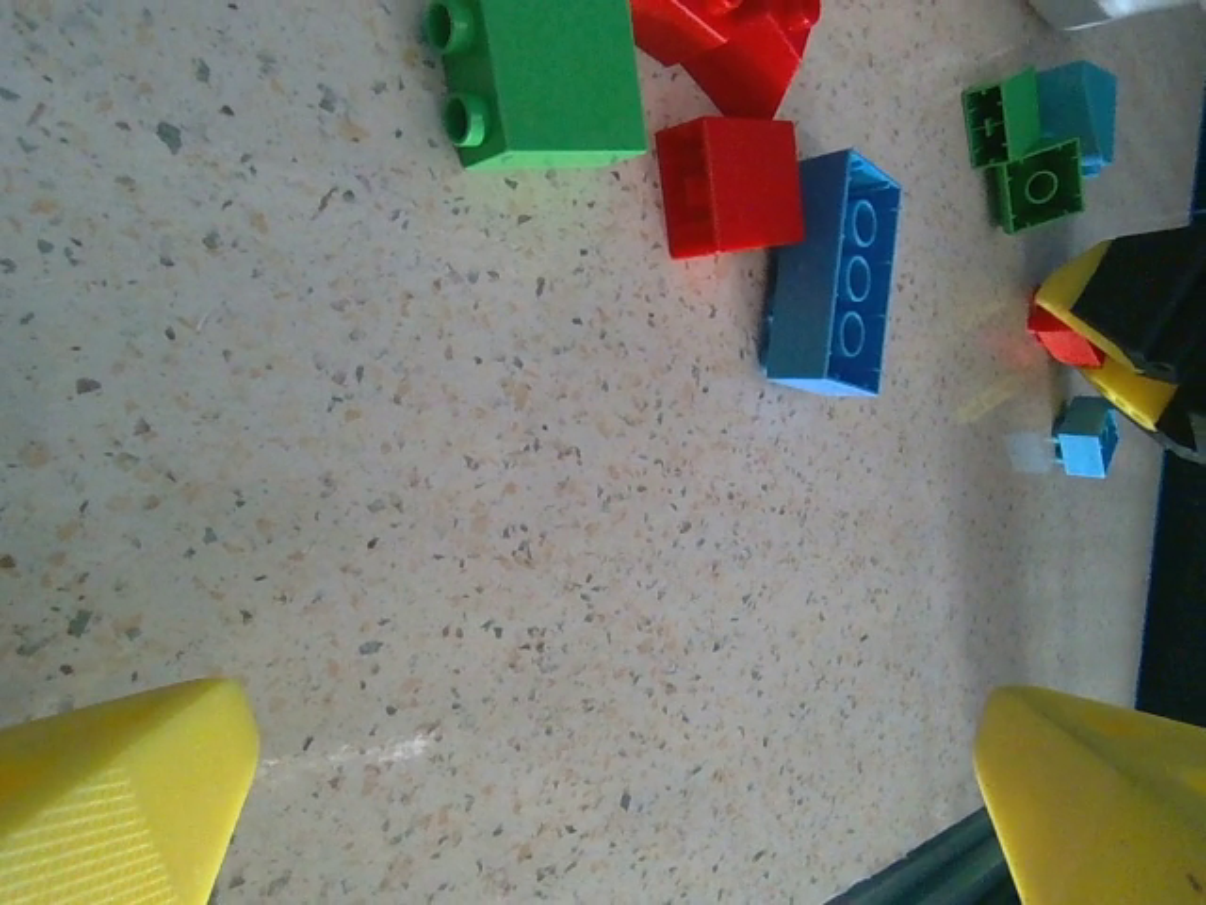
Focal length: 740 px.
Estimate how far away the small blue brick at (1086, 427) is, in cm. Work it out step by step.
Physical size ≈ 4.3 cm
Edge pixels: (1086, 398), (1086, 476)
Apparent size = 476 - 398 = 78 px
Depth = focal length × physical size / apparent size = 740 × 4.3 / 78 = 40.8 cm
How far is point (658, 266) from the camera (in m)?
0.184
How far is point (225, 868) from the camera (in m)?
0.124
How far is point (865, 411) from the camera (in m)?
0.260
